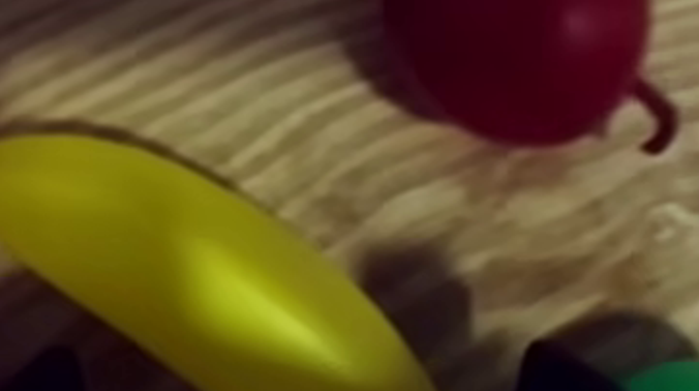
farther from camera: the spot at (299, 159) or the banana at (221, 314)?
the spot at (299, 159)

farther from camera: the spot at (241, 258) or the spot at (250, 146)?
the spot at (250, 146)

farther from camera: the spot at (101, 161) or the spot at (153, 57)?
the spot at (153, 57)

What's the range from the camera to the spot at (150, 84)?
14.3 cm

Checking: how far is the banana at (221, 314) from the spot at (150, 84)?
5.3 cm

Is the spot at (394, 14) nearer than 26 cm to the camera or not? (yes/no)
yes

